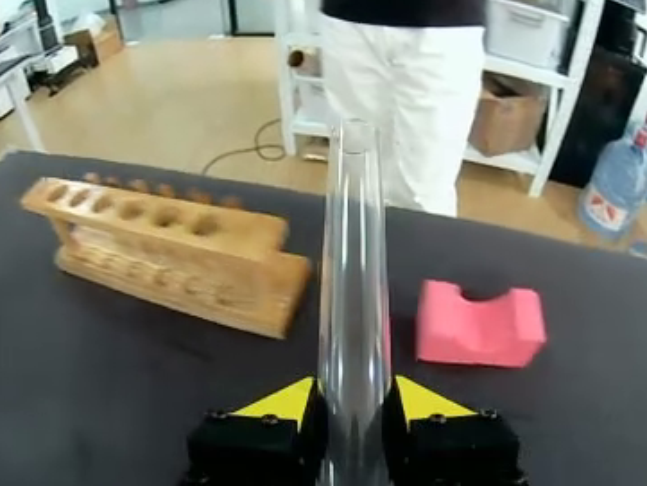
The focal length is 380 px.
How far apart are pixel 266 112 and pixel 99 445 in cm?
206.9

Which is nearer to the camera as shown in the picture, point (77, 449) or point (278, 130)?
point (77, 449)

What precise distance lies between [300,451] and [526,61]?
1.469 metres

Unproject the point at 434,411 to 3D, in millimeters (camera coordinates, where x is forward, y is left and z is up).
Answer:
(84, -26, -42)

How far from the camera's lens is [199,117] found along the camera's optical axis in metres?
2.063

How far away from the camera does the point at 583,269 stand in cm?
29.2

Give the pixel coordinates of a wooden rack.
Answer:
(165,255)

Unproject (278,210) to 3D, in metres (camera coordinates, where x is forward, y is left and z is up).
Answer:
(0.353, 0.042, 0.030)

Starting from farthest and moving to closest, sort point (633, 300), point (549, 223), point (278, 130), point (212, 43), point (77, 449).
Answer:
1. point (212, 43)
2. point (278, 130)
3. point (549, 223)
4. point (633, 300)
5. point (77, 449)

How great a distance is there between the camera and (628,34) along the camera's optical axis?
1.044 m

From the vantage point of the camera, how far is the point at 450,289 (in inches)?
9.37

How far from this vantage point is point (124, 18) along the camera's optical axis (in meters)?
3.459

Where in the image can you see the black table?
(51, 416)

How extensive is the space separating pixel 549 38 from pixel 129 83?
2.837 metres

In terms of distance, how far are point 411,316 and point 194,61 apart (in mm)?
3091

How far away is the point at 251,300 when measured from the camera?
0.862ft

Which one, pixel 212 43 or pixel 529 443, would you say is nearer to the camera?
pixel 529 443

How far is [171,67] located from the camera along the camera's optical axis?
8.791ft

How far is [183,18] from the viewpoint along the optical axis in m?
3.547

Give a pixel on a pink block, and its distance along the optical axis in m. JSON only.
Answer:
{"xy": [479, 321], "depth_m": 0.240}
